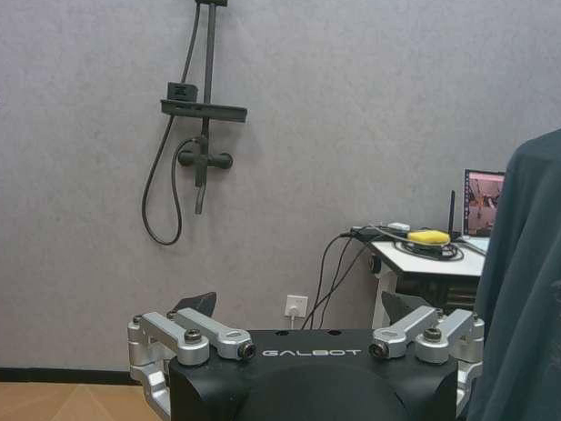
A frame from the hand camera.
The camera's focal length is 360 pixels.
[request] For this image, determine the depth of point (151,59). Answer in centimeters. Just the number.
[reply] 124
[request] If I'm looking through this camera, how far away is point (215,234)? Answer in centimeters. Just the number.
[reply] 136
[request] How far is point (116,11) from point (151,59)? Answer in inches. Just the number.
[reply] 7
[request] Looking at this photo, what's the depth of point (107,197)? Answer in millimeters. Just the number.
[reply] 1311
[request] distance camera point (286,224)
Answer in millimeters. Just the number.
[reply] 1376
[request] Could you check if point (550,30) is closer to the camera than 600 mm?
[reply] No.
